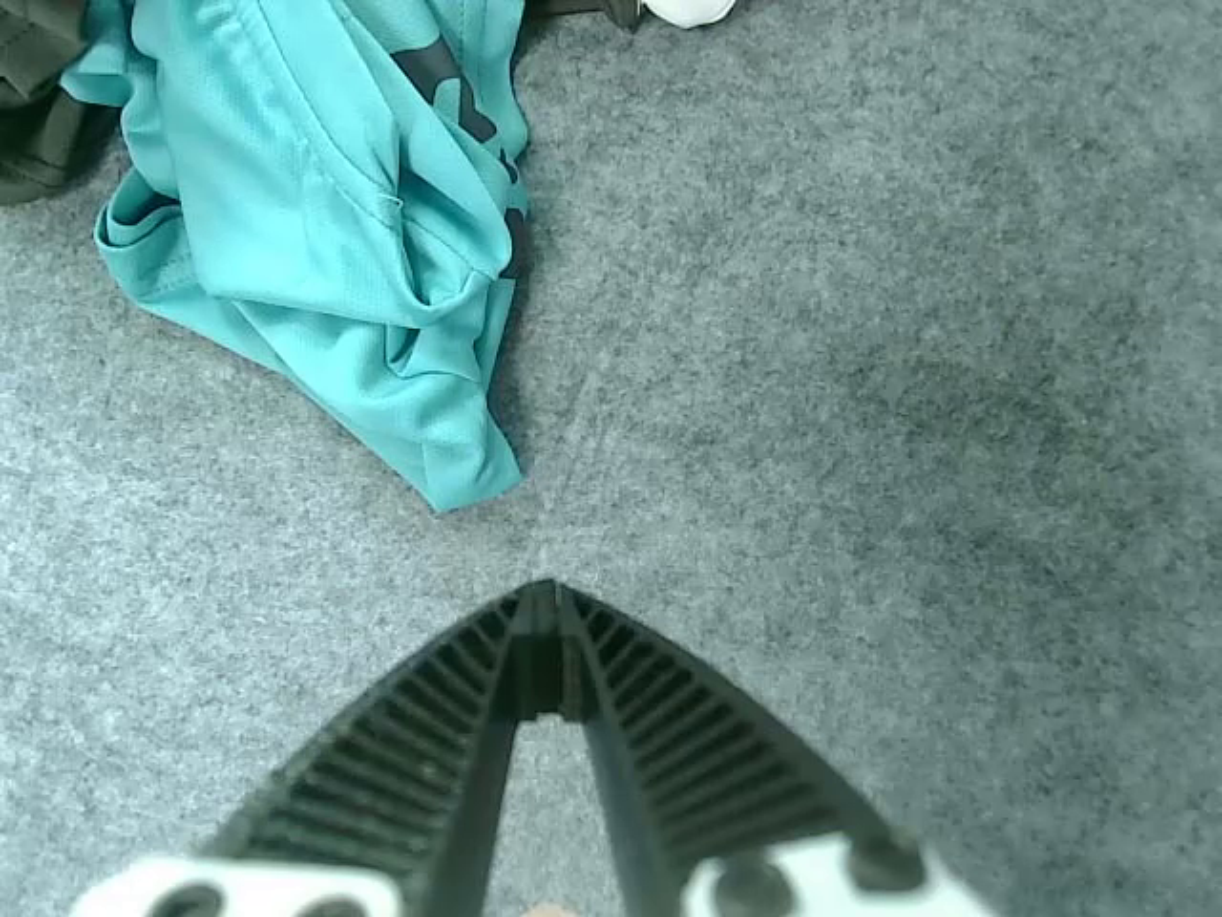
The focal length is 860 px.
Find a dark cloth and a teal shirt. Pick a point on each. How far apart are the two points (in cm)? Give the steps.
Dark cloth: pixel (29, 115), depth ~ 25.5 cm
Teal shirt: pixel (327, 213), depth ~ 23.2 cm
Gap across the image ~ 10.3 cm
Depth gap = 25.5 - 23.2 = 2.3 cm
Total distance = sqrt(gap across the image**2 + depth gap**2) = sqrt(10.3**2 + 2.3**2) = 10.6 cm
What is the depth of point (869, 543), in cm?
26.7
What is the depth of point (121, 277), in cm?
25.6
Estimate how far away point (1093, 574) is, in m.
0.265
